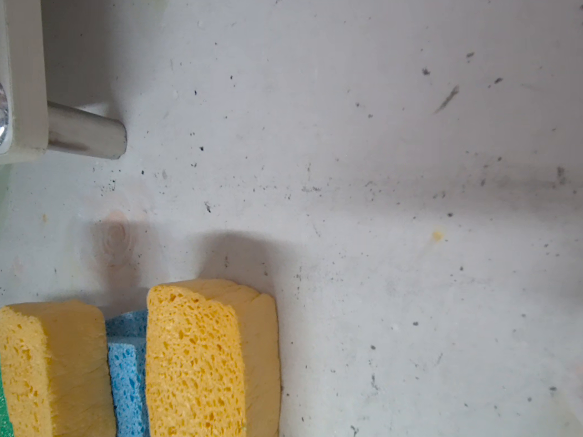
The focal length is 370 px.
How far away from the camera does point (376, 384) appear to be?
0.161 m

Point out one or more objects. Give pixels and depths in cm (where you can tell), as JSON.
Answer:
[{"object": "blue sponge", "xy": [126, 393], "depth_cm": 21.1}, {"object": "green sponge", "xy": [1, 433]}]

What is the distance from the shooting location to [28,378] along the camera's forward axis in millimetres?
211

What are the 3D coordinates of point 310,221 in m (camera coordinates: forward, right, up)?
(0.182, 0.010, -0.003)

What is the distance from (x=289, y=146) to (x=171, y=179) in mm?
84

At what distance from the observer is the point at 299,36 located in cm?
18.7

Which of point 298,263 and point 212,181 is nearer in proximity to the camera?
point 298,263

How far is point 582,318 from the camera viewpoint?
0.394 ft

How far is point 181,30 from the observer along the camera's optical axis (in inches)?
9.04

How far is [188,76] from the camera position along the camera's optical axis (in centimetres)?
22.6

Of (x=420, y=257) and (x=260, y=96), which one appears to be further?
(x=260, y=96)

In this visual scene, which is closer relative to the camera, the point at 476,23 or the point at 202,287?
the point at 476,23

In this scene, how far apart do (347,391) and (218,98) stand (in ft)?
0.520

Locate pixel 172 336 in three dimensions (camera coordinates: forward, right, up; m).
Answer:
(0.186, -0.058, -0.056)

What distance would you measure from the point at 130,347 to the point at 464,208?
0.185 m

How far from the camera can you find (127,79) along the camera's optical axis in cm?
25.5

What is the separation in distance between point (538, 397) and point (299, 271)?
0.371 ft

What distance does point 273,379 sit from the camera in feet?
0.601
